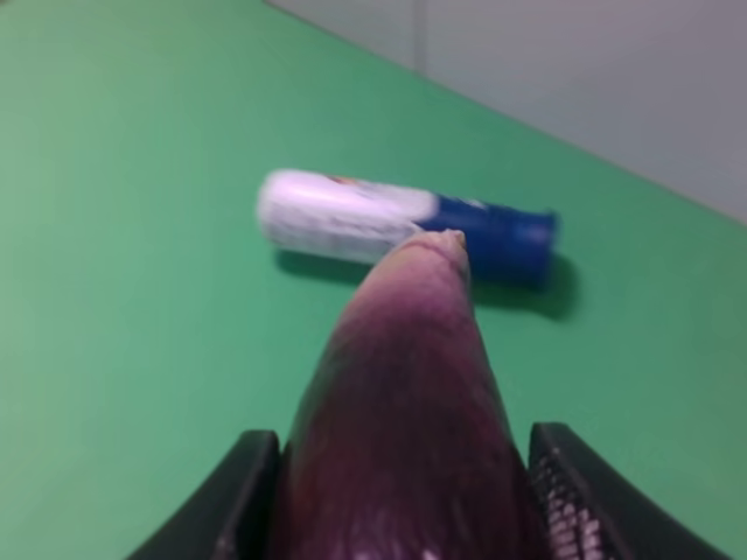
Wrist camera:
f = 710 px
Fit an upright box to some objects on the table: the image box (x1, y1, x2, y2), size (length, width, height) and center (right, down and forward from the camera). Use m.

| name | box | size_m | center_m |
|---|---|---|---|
| white and blue tube | [258, 170, 558, 289] | [0.164, 0.039, 0.049] | [0.019, -0.026, 0.412] |

